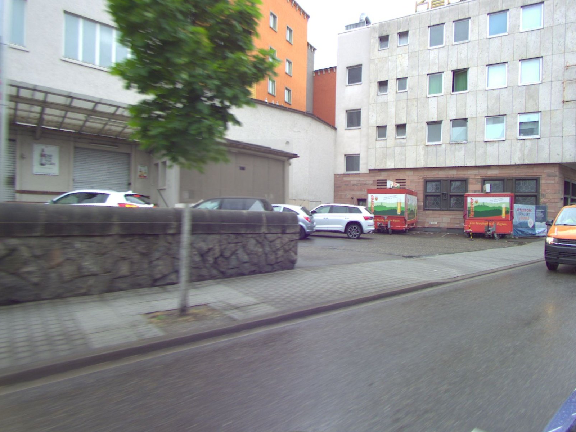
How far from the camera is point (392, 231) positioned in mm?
21747

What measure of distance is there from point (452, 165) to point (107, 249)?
79.8 ft

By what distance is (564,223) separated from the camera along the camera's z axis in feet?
33.0

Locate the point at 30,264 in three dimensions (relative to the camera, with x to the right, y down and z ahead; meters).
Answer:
(-3.74, 0.68, 5.35)

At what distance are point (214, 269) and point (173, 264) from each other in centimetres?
84

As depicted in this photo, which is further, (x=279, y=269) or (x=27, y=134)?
(x=27, y=134)

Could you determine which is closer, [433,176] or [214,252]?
[214,252]

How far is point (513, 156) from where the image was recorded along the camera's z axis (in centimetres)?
2230

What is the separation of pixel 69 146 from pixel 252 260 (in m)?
13.5

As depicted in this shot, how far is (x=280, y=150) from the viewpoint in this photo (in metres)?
23.5

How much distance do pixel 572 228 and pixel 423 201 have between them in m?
16.0

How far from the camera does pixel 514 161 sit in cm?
2229

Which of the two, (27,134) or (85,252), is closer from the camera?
(85,252)

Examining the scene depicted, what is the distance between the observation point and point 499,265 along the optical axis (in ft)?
33.9

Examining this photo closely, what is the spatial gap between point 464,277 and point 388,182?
14.7 metres

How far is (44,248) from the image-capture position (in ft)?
17.8

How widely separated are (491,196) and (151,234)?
19423 mm

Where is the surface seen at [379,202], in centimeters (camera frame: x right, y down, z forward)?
(583, -80, 2259)

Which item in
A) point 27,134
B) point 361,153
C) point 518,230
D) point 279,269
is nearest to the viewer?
point 279,269

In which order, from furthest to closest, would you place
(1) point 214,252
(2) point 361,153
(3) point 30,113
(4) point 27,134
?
(2) point 361,153
(4) point 27,134
(3) point 30,113
(1) point 214,252

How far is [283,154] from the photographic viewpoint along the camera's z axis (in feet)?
65.0

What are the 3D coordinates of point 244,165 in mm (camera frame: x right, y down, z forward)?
(-2277, -2570, 18942)

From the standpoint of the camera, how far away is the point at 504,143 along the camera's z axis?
2256 centimetres
